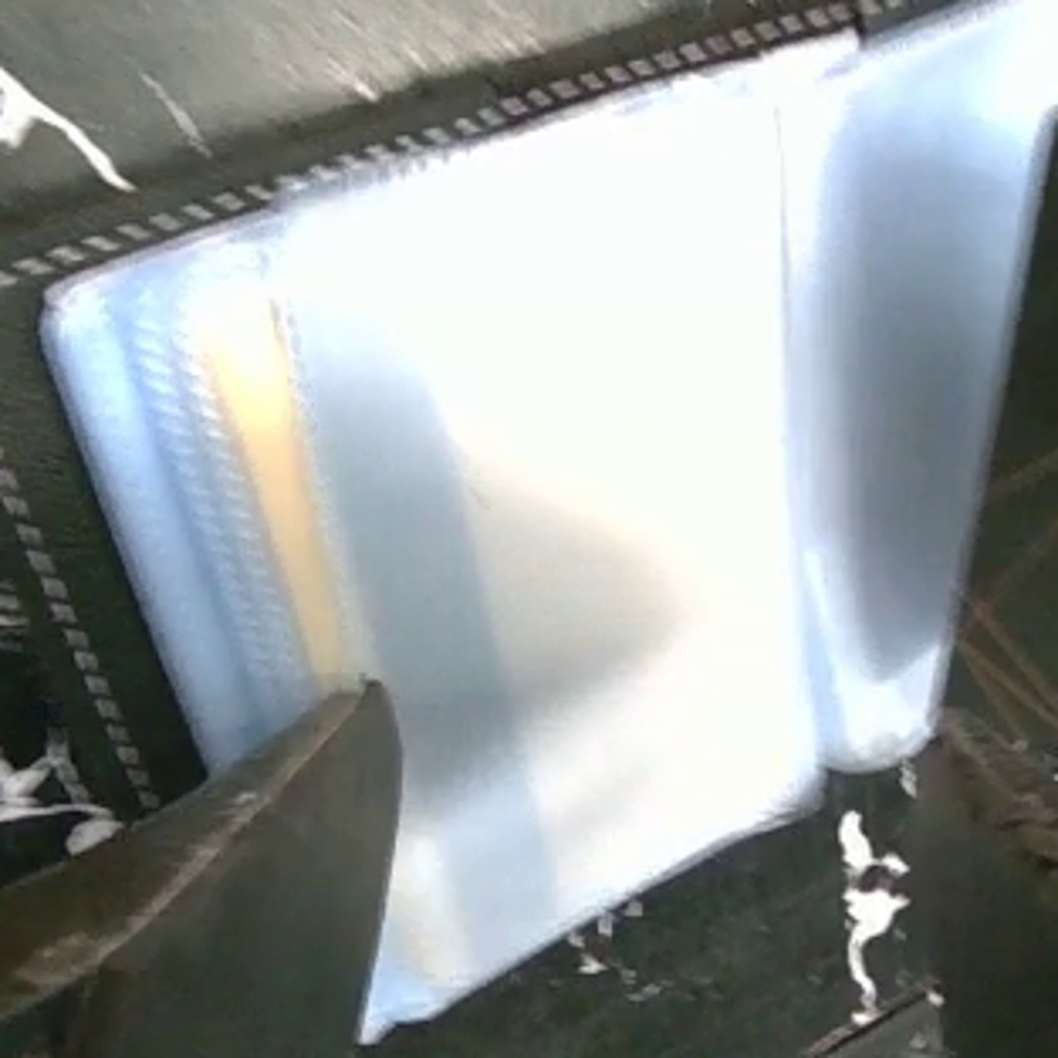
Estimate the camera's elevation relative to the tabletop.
13.8 cm.
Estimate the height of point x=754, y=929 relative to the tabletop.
0.0 cm.
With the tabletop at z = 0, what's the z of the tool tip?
2.9 cm.
